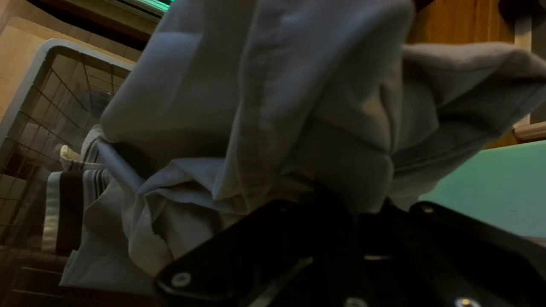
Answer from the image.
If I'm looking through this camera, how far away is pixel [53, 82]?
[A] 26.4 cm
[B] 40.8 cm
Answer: [B] 40.8 cm
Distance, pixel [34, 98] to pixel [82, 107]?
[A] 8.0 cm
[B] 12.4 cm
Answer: [B] 12.4 cm
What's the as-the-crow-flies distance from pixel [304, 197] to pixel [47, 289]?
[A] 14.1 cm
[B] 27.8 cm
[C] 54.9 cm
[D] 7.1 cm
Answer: [C] 54.9 cm
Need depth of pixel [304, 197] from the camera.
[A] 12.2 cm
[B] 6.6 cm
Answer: [A] 12.2 cm
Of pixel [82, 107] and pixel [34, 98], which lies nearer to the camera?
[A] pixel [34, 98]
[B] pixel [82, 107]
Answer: [A] pixel [34, 98]
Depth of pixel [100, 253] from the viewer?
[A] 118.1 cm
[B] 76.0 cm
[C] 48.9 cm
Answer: [C] 48.9 cm
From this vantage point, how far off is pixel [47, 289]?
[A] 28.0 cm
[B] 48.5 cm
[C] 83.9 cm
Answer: [B] 48.5 cm
